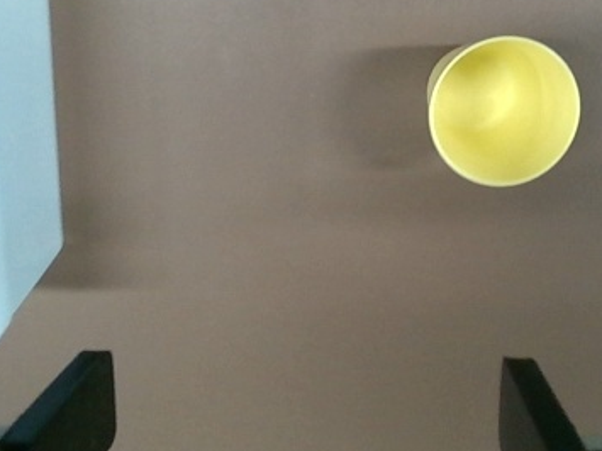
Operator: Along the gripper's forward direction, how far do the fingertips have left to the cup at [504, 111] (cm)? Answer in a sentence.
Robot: The approach depth from the fingertips to the cup at [504, 111] is about 25.1 centimetres.
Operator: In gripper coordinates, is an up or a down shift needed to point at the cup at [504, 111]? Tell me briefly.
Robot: Go up.
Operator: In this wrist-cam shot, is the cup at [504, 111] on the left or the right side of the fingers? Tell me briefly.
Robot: The cup at [504, 111] lies to the gripper's right.
